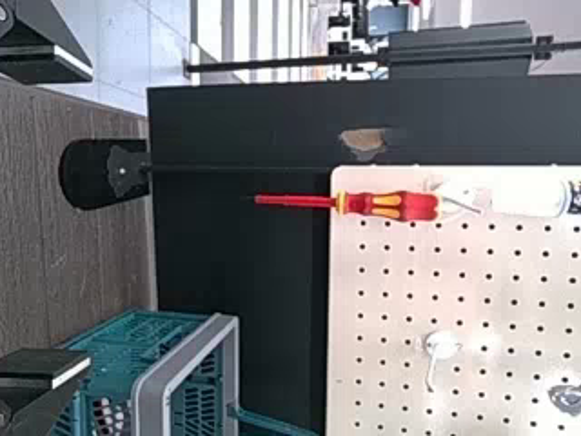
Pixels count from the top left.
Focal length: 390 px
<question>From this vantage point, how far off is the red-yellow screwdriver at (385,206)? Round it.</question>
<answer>About 39 centimetres.</answer>
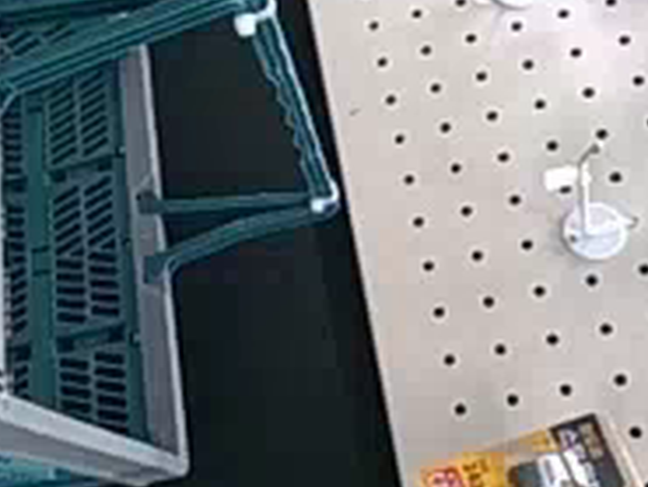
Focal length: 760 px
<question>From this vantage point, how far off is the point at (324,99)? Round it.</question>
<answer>About 54 centimetres.</answer>
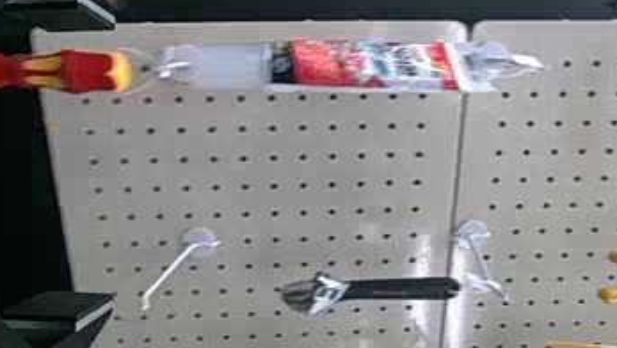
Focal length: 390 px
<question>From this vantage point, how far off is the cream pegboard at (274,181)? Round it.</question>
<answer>About 38 centimetres.</answer>
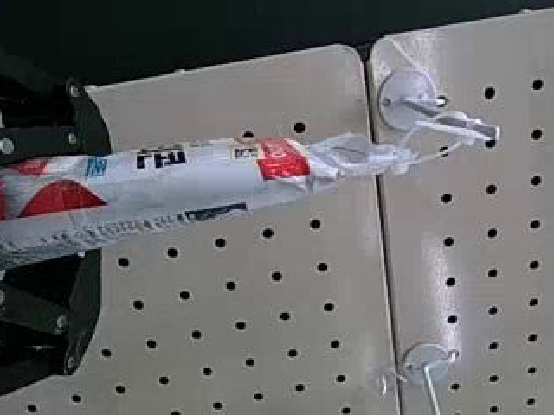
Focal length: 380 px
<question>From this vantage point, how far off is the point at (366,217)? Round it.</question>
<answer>About 23 centimetres.</answer>
